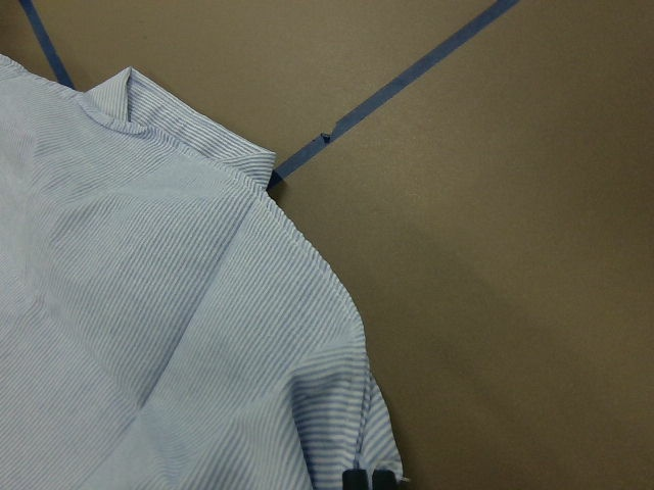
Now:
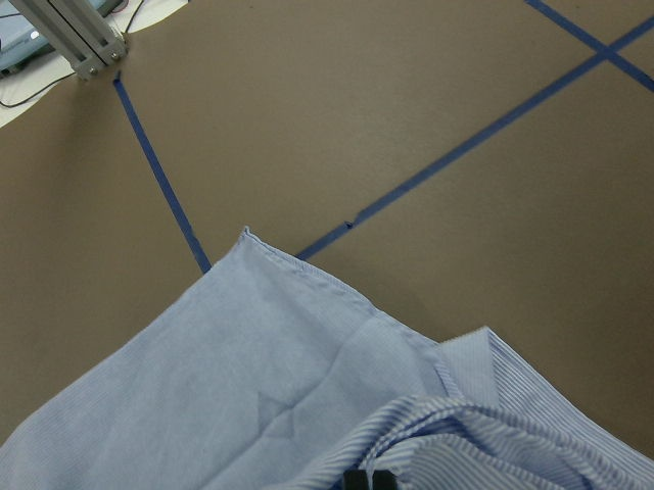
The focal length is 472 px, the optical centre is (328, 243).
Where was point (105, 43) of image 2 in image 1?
out of view
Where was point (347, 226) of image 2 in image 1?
[325, 139]
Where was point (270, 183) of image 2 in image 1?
[216, 96]
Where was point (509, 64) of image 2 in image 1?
out of view
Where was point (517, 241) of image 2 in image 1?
[569, 136]
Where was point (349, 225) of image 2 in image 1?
[327, 138]
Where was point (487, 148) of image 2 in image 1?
[513, 19]
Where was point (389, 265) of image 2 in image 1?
[386, 187]
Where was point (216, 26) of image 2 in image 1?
out of view
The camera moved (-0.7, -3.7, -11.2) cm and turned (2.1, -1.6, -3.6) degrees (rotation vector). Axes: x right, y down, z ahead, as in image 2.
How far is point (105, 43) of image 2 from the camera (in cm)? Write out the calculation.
Match in image 1: out of view, so can't triangulate
Estimated depth: about 56.2 cm
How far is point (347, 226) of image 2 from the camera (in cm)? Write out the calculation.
Match in image 1: (325, 139)
Lens distortion: small
Corrected for the turn = (325, 139) rotated by (-2.1, 1.6, 3.6) degrees = (344, 157)
Disparity in y = 157 - 226 = -69 px
Pixels from centre = 157 - 243 = -86 px
Depth = (focal length * move down - pixels from centre * move ahead) / disparity = (472 * (-3.7) - (-86) * (-11.2)) / (-69) = (-1746.4 - 963.2) / (-69) = -2709.6 / (-69) = 39.3 cm
